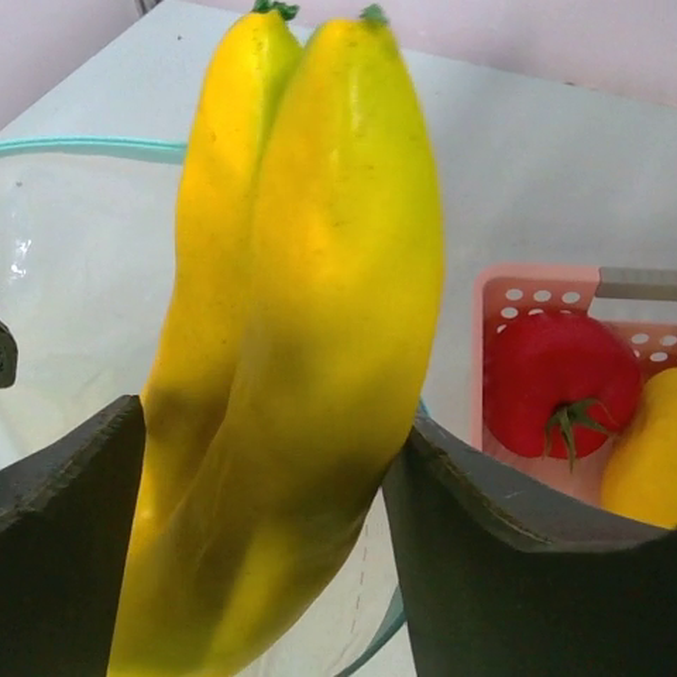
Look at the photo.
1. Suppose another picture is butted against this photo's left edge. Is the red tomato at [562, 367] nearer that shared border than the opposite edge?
no
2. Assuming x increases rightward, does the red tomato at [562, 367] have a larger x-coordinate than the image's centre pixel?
yes
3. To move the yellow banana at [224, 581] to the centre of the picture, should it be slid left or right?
right
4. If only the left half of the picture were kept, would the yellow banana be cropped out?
no
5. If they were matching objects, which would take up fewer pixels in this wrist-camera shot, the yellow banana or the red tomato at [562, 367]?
the red tomato
